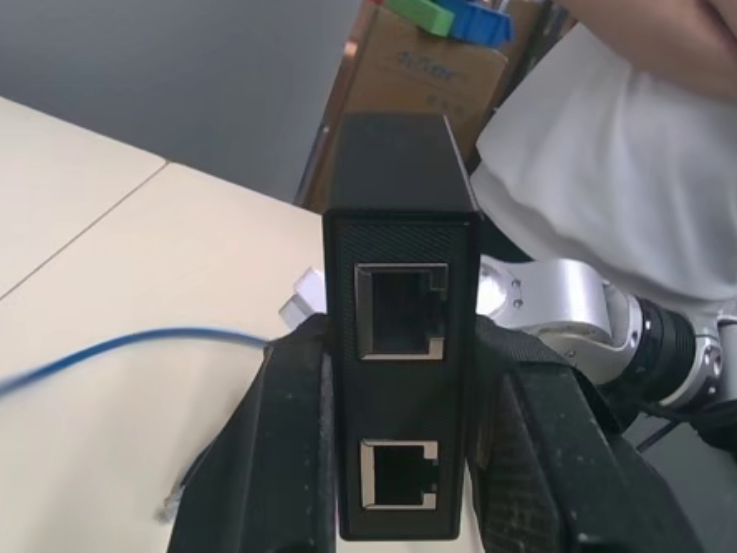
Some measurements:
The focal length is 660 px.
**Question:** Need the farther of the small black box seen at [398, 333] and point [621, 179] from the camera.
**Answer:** Point [621, 179] sits farther back.

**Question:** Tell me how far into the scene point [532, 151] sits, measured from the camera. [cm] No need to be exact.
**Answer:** It's 75 centimetres away.

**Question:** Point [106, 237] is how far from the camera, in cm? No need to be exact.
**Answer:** Roughly 49 centimetres.

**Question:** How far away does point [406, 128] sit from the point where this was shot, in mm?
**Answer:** Looks like 104 millimetres.

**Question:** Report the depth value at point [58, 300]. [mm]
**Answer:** Around 403 millimetres.

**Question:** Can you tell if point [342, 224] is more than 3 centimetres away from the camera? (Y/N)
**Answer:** Y.

